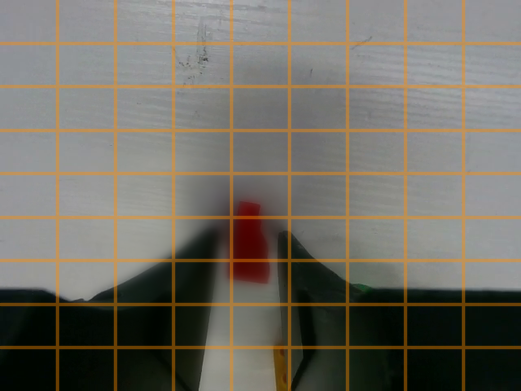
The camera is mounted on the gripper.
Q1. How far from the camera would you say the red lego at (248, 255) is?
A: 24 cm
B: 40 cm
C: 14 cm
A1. C

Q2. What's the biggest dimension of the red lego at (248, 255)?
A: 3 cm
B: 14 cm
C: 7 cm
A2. A

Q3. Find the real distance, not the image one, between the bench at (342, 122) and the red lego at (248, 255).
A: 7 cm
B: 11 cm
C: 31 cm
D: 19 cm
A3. A

